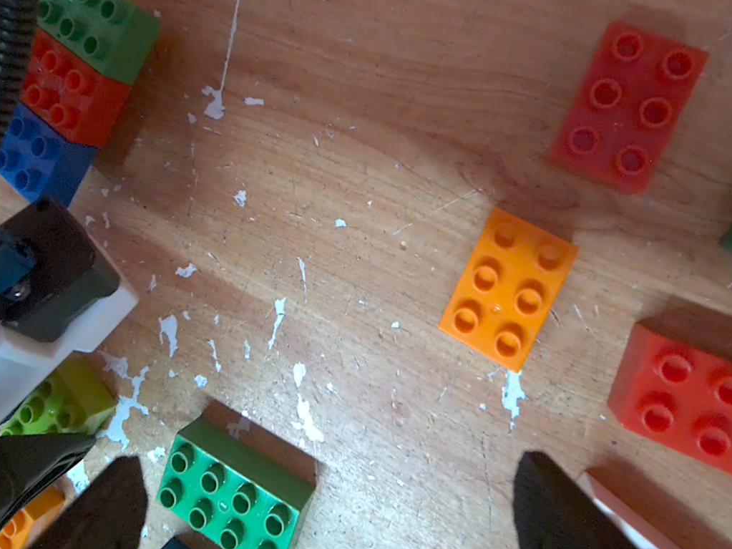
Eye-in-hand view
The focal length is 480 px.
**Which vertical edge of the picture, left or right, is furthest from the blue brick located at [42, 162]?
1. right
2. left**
1

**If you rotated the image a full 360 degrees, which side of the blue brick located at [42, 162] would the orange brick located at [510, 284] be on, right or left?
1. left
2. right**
2

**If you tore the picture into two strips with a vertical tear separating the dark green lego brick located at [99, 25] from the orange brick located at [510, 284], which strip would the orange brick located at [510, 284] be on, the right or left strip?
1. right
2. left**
1

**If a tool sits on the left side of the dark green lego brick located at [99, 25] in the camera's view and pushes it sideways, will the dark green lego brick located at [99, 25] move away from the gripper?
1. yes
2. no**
2

